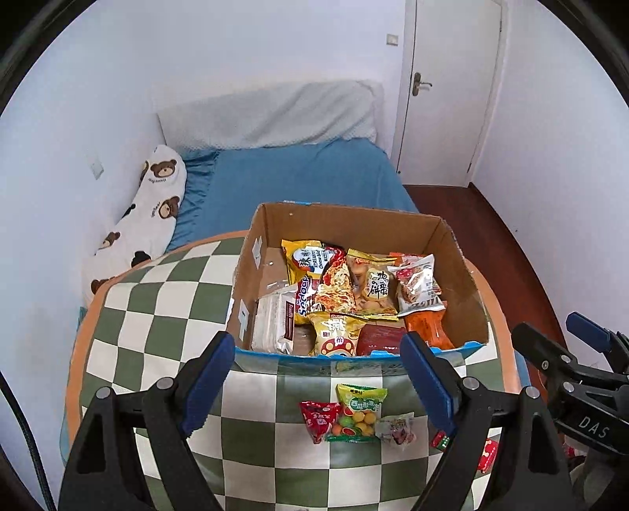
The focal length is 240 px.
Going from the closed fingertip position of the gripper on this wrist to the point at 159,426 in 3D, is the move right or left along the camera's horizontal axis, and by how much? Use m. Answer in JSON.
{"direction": "left", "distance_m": 0.047}

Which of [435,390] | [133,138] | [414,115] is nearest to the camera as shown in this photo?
[435,390]

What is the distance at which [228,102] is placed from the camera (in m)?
1.274

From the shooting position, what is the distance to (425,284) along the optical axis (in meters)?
0.366

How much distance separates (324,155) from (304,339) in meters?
1.315

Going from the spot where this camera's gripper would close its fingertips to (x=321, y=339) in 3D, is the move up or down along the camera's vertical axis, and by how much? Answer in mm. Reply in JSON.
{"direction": "down", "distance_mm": 63}

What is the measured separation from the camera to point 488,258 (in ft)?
4.918

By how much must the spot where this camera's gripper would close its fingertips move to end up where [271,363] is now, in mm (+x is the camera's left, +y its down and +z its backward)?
(55, 86, -149)

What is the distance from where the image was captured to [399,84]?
4.199 ft

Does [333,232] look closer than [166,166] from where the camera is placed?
Yes

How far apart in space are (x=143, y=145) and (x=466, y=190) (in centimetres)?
283.1

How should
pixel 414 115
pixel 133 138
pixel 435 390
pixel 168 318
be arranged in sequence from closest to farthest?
pixel 435 390 < pixel 168 318 < pixel 133 138 < pixel 414 115

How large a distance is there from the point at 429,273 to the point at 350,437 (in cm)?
28.7

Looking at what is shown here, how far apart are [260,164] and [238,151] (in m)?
0.284

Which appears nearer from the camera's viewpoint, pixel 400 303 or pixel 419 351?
pixel 419 351

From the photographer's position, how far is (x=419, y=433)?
0.939 ft

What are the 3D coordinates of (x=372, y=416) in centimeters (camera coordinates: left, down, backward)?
(-8.0, 21.4, -28.9)

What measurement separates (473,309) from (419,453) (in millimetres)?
245

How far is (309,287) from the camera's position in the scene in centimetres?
37.8

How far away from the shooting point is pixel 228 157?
142.9 cm

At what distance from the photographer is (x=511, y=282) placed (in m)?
1.358

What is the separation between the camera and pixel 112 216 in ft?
3.051

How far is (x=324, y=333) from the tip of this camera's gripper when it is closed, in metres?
0.196

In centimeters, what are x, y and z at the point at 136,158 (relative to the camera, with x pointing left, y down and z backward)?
(114.6, -68.7, -109.5)

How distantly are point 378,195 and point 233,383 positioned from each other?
3.486 ft

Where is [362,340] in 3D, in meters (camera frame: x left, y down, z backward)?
(-0.071, 0.116, -0.358)

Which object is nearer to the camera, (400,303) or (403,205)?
(400,303)
